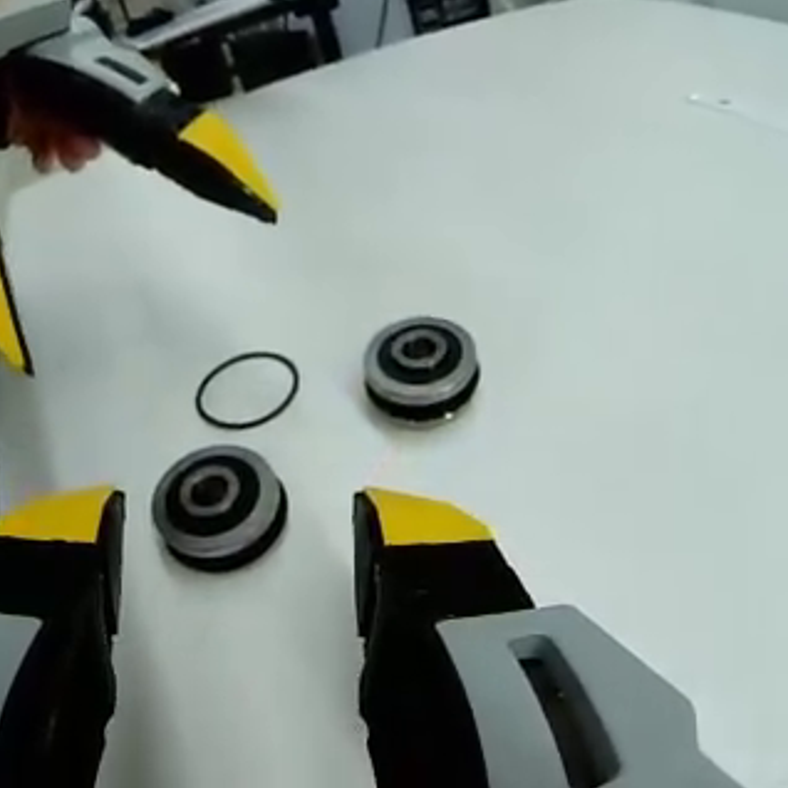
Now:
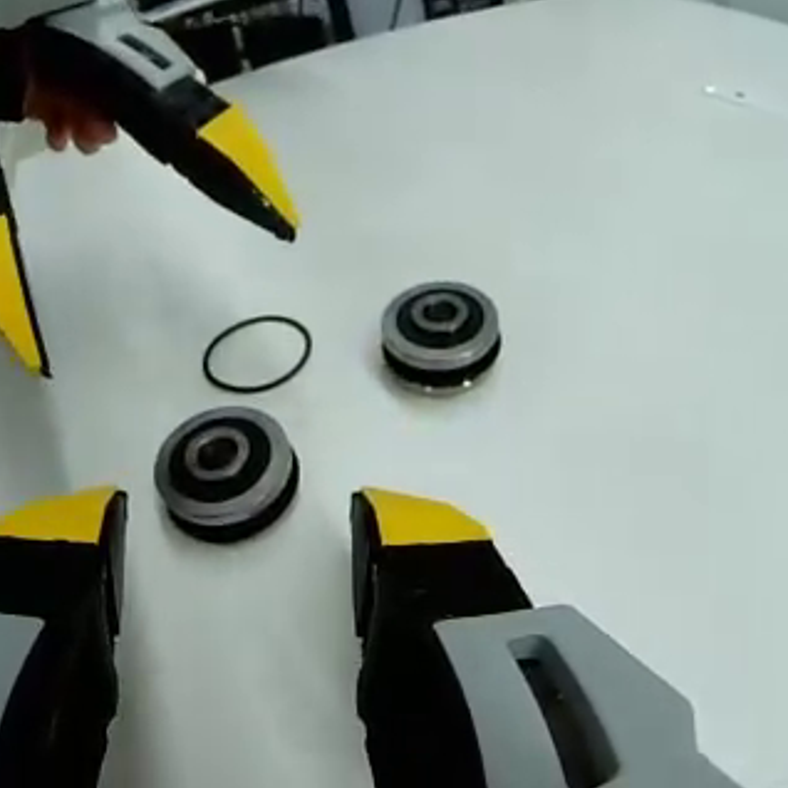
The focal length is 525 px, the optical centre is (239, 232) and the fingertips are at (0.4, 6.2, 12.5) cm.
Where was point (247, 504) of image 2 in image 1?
[238, 537]
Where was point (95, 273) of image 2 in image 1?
[86, 296]
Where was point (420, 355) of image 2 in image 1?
[401, 391]
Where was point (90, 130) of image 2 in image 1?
[74, 147]
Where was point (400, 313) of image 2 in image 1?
[381, 350]
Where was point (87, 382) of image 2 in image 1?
[79, 393]
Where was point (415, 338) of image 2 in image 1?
[395, 374]
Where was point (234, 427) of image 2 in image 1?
[225, 465]
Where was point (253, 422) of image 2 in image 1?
[243, 460]
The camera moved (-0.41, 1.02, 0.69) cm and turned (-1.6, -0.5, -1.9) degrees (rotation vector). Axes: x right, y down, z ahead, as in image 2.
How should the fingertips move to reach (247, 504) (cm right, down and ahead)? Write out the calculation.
Same point in image 1: (238, 537)
Lens distortion: too large to triangulate
Estimated depth ≈ 12.9 cm
Right of the camera ≈ 0.2 cm
Down from the camera ≈ 7.4 cm
From the fingertips = (right, down, depth) - fingertips = (0.2, 7.4, 12.9) - (0.4, 6.2, 12.5) = (-0.2, 1.2, 0.4) cm
Between the fingers? maybe
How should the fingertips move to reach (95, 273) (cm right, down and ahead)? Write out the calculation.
Same point in image 1: (86, 296)
Lens distortion: small
Without the rotation = (86, 296) rotated by (1.6, 0.5, 1.9) degrees = (90, 276)
Shift in x = 90 - 95 = -5 px, too small to triangulate
Estimated depth ≈ 29.1 cm
Right of the camera ≈ -8.2 cm
Down from the camera ≈ 2.4 cm
From the fingertips = (right, down, depth) - fingertips = (-8.2, 2.4, 29.1) - (0.4, 6.2, 12.5) = (-8.6, -3.8, 16.6) cm
Between the fingers? no
